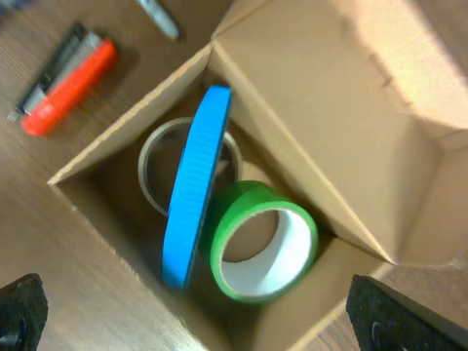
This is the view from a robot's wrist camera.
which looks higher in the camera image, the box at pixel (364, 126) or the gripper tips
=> The box at pixel (364, 126).
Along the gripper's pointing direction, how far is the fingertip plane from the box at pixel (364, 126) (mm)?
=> Around 159 mm.
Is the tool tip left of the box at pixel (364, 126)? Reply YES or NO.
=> YES.
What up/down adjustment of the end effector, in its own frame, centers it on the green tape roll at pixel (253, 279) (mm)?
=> Down by 127 mm.
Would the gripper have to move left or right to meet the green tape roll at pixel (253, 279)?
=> Right.
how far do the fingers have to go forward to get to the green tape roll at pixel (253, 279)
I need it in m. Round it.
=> Around 0.14 m.
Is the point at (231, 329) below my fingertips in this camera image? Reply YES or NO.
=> YES.
